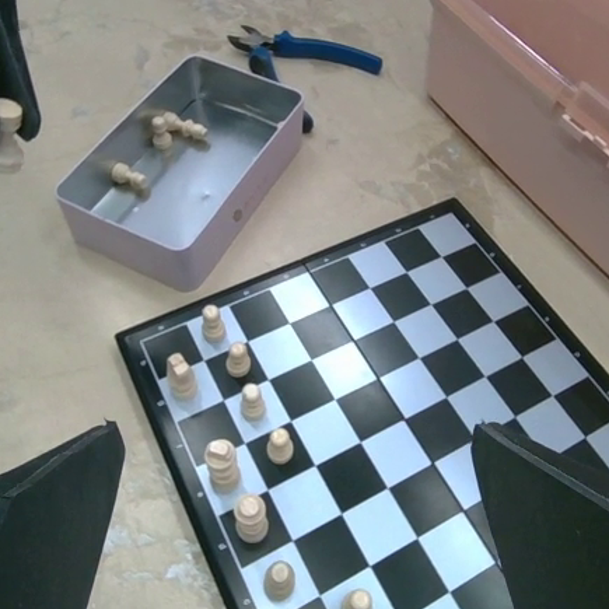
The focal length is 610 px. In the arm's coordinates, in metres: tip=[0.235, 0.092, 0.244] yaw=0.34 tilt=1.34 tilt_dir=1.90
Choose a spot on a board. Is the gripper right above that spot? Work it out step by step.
Board: at (487, 347)
Spot straight below the gripper: (282, 570)
Offset right in the picture ≈ 0.140 m
Offset up in the picture ≈ 0.146 m
Picture right, in the arm's axes = (cos(yaw), sin(yaw)) = (cos(0.34), sin(0.34)) = (0.943, 0.333)
Picture up, in the arm's axes = (-sin(yaw), cos(yaw)) = (-0.333, 0.943)
Move = offset right × picture right + offset up × picture up = 0.140 × (0.943, 0.333) + 0.146 × (-0.333, 0.943) = (0.083, 0.184) m
New position = tip + move = (0.235, 0.092) + (0.083, 0.184) = (0.318, 0.276) m
Distance to move = √(0.083² + 0.184²) = 0.202 m
Lined up (within 0.02 m)? 0.202 ≥ 0.02, so no
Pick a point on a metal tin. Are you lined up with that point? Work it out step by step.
Metal tin: at (181, 209)
Spot straight below the gripper: (282, 570)
Offset right in the picture ≈ -0.084 m
Offset up in the picture ≈ 0.278 m
Picture right, in the arm's axes = (cos(yaw), sin(yaw)) = (cos(0.34), sin(0.34)) = (0.943, 0.333)
Picture up, in the arm's axes = (-sin(yaw), cos(yaw)) = (-0.333, 0.943)
Move = offset right × picture right + offset up × picture up = -0.084 × (0.943, 0.333) + 0.278 × (-0.333, 0.943) = (-0.172, 0.234) m
New position = tip + move = (0.235, 0.092) + (-0.172, 0.234) = (0.063, 0.326) m
Distance to move = √((-0.172)² + 0.234²) = 0.290 m
Lined up (within 0.02 m)? 0.290 ≥ 0.02, so no
